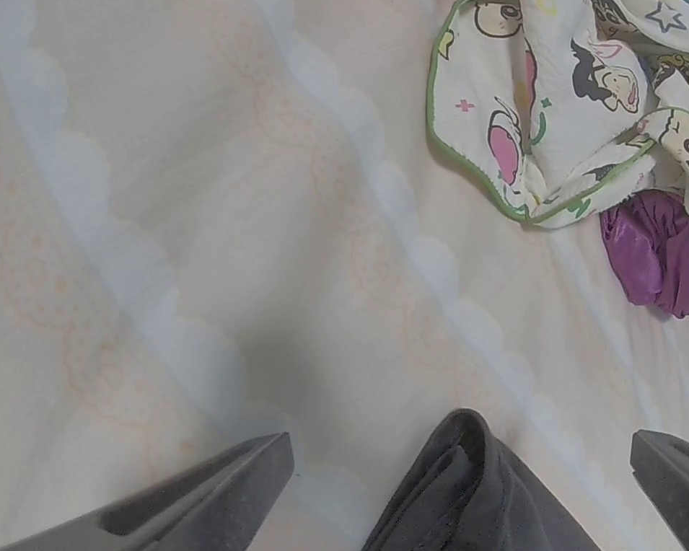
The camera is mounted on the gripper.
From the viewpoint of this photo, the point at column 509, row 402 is 13.7 cm away.
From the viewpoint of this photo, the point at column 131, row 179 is 9.3 cm away.
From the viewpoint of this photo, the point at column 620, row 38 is 16.5 cm away.
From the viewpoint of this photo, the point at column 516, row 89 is 15.6 cm away.
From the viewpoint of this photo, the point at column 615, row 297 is 18.6 cm away.
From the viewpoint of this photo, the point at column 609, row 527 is 15.5 cm away.
